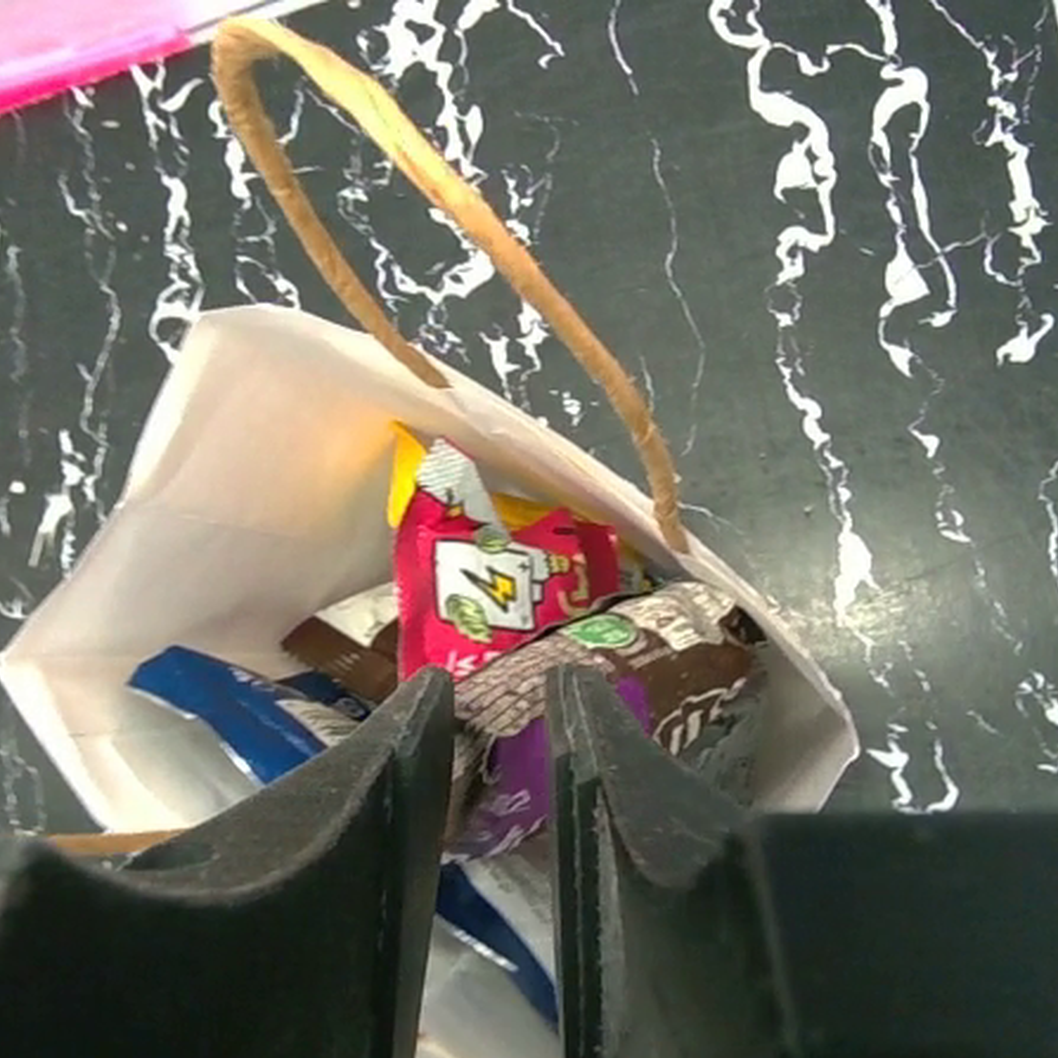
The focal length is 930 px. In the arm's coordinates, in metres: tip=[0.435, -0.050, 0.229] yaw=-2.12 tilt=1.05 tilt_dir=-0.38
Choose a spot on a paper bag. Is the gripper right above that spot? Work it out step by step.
Paper bag: pixel (247, 521)
Spot straight below the gripper: (557, 688)
Error right in the picture ~ -0.078 m
Error up in the picture ~ 0.040 m
Picture right, in the arm's axes = (cos(yaw), sin(yaw)) = (cos(-2.12), sin(-2.12)) = (-0.522, -0.853)
Picture up, in the arm's axes = (-sin(yaw), cos(yaw)) = (0.853, -0.522)
Move = error right * picture right + error up * picture up = -0.078 * (-0.522, -0.853) + 0.040 * (0.853, -0.522) = (0.075, 0.046) m
New position = tip + move = (0.435, -0.050) + (0.075, 0.046) = (0.510, -0.004) m
Distance to move = sqrt(0.075**2 + 0.046**2) = 0.088 m
Lined up (within 0.02 m)? 0.088 >= 0.02, so no
